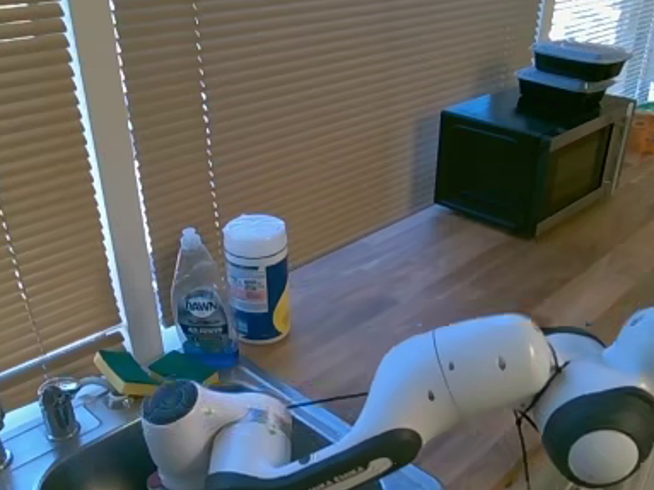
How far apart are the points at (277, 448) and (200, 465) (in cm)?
10.7
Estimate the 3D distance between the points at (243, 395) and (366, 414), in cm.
17.4
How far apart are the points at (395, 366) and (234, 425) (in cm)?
20.6
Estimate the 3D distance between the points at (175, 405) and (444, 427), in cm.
30.9
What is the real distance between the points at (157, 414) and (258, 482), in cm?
14.7
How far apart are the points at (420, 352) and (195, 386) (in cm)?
27.1
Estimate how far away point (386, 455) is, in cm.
72.9
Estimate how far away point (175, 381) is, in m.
0.83
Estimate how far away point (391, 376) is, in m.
0.75
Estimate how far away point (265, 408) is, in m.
0.83
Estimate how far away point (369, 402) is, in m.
0.75
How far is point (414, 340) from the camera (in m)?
0.77
